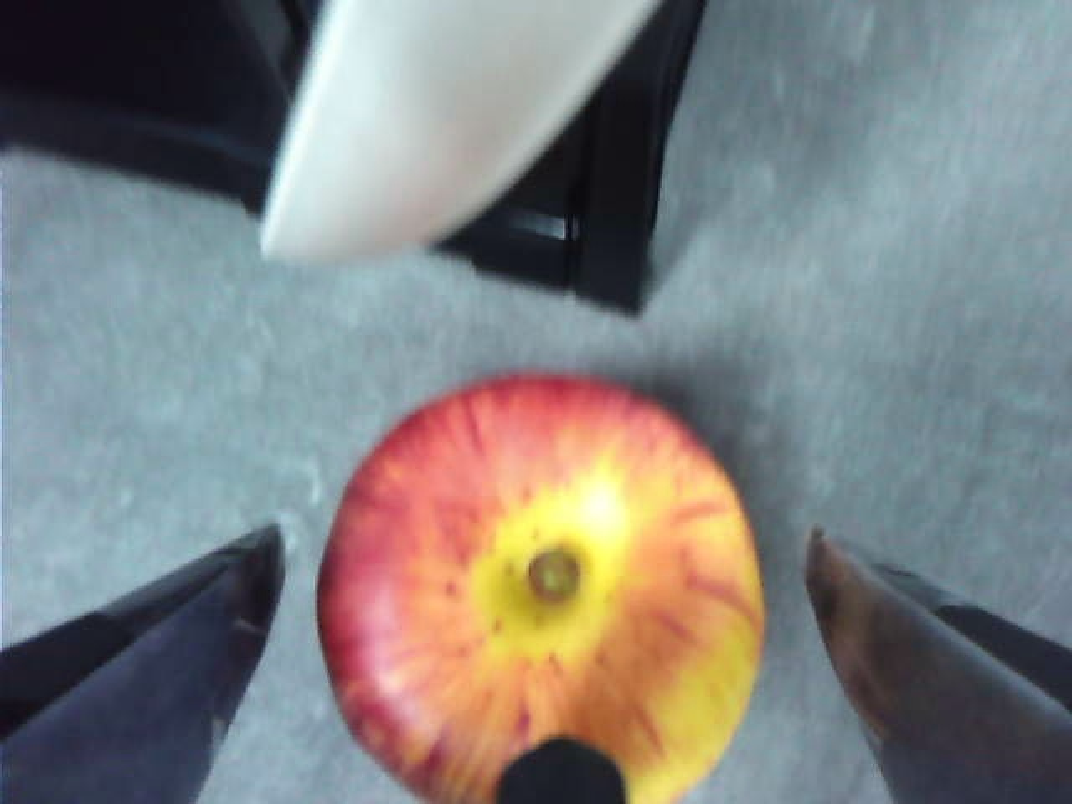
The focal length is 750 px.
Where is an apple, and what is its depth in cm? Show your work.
Location: (541, 587)
Opposite edges: (319, 589), (761, 589)
Span in the image = 761 - 319 = 442 px
Real span ~ 6.3 cm
Distance = focal length * real span / span in the image = 750 * 6.3 / 442 = 10.7 cm
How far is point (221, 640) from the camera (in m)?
0.109
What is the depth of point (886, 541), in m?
0.164
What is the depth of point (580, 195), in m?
0.158
